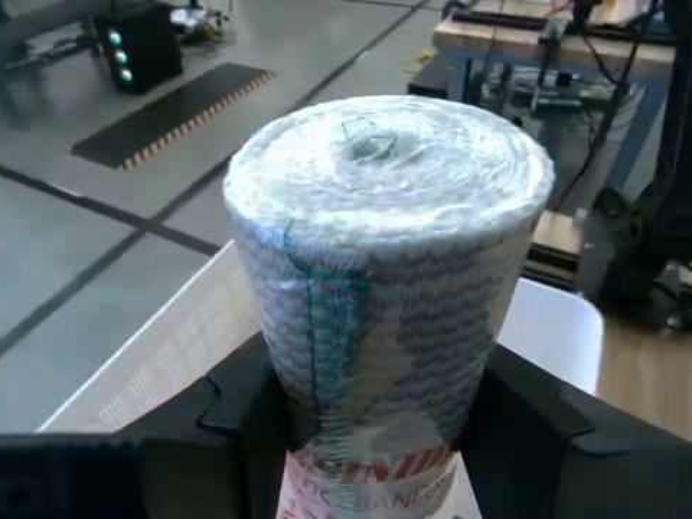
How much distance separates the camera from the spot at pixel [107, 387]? About 309 mm.
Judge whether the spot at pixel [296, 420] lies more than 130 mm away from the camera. Nope.
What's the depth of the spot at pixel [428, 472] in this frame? About 87 mm.
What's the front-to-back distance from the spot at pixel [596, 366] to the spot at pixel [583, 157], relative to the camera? About 1944 mm.
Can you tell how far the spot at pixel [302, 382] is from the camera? About 73 mm.
